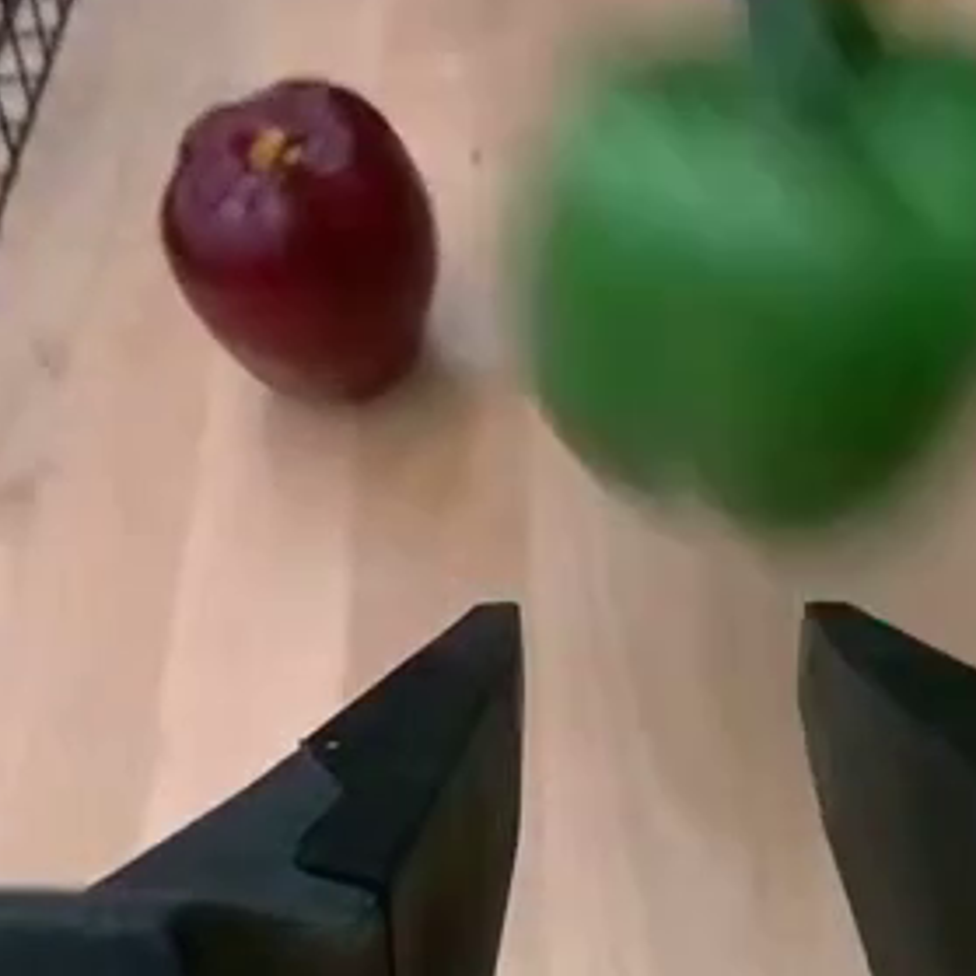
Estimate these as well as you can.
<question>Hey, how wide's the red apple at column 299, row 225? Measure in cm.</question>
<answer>6.6 centimeters.</answer>
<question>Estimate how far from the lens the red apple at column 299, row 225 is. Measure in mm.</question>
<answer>276 millimeters.</answer>
